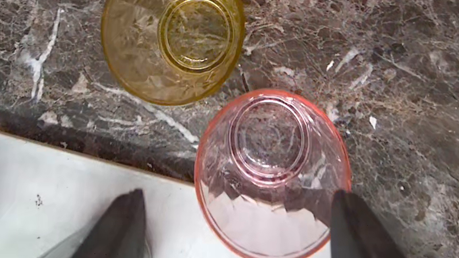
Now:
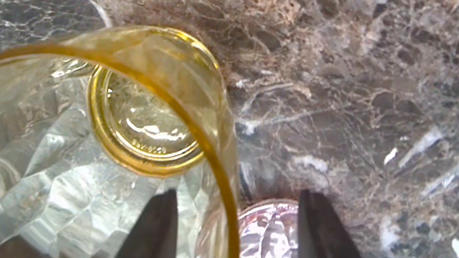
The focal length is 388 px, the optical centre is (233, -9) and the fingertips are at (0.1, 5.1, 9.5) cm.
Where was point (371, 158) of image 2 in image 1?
[319, 67]
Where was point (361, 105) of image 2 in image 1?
[312, 35]
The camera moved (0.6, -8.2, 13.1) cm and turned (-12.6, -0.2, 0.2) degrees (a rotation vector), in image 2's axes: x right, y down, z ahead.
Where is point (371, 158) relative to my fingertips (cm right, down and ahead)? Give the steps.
Match in image 1: (319, 67)
Lens distortion: small
Without the rotation = (319, 67) rotated by (12.6, 0.2, -0.2) degrees = (319, -20)
Parallax in y = -20 - 158 = -178 px
Pixels from centre = -20 - (-9) = -11 px
Depth = (focal length * move down - pixels from centre * move ahead) / parallax = (388 * (-8.2) - (-11) * 13.1) / (-178) = (-3181.6 - (-144.1)) / (-178) = -3037.5 / (-178) = 17.1 cm
Right of the camera ≈ 6.1 cm
Down from the camera ≈ 6.9 cm
Offset = (right, down, depth) - fingertips = (6.1, 6.9, 17.1) - (0.1, 5.1, 9.5) = (6.0, 1.8, 7.6) cm
Would closing now pinch that exact spot? no
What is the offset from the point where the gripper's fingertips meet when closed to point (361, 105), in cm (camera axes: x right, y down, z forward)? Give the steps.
Match in image 1: (312, 35)
Lens distortion: small
Without the rotation = (312, 35) rotated by (12.6, 0.2, -0.2) degrees = (313, -51)
Parallax in y = -51 - 105 = -156 px
Pixels from centre = -51 - (-9) = -42 px
Depth = (focal length * move down - pixels from centre * move ahead) / parallax = (388 * (-8.2) - (-42) * 13.1) / (-156) = (-3181.6 - (-550.2)) / (-156) = -2631.4 / (-156) = 16.9 cm
Right of the camera ≈ 5.6 cm
Down from the camera ≈ 4.6 cm
Offset = (right, down, depth) - fingertips = (5.6, 4.6, 16.9) - (0.1, 5.1, 9.5) = (5.5, -0.5, 7.4) cm
Would closing now pinch that exact spot? no
